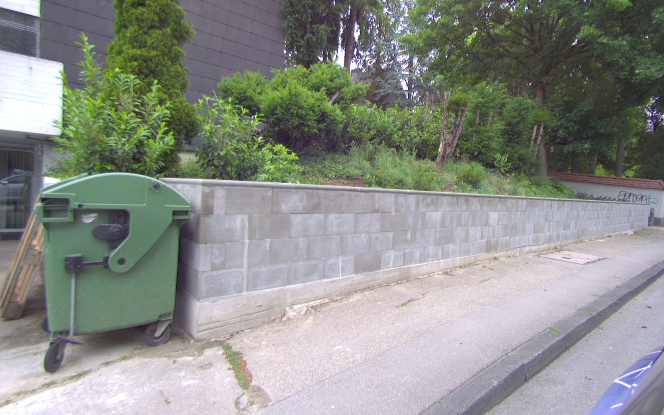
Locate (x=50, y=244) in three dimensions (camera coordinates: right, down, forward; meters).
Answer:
(-2.01, 0.25, 2.63)

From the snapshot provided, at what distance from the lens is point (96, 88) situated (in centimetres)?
428

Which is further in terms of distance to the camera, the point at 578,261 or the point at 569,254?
the point at 569,254

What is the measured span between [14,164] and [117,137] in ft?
23.9

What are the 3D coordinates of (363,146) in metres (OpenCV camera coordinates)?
(0.69, -1.28, 7.98)

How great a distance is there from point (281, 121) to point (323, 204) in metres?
2.69

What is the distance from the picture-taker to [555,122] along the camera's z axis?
1444 cm

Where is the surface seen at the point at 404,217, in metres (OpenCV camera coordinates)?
(1.03, 0.13, 5.20)

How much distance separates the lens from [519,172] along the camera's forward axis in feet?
43.6

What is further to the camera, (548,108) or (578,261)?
(548,108)

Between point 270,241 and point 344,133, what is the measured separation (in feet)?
18.6

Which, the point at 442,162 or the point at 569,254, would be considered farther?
the point at 442,162

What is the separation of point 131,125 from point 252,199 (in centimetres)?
194

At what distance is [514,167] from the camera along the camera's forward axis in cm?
1318

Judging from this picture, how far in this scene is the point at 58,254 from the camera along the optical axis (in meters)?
2.66

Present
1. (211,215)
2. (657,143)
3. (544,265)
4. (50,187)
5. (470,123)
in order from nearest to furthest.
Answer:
(50,187)
(211,215)
(544,265)
(470,123)
(657,143)

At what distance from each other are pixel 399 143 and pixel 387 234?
6.62 m

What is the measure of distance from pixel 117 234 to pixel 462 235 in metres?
5.20

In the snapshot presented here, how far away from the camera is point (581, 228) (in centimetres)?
1046

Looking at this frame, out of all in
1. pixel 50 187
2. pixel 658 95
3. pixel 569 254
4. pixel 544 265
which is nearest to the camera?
pixel 50 187

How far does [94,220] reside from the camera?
2.78 meters

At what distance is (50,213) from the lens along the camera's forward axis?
2.64 meters

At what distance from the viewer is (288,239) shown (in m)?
3.96
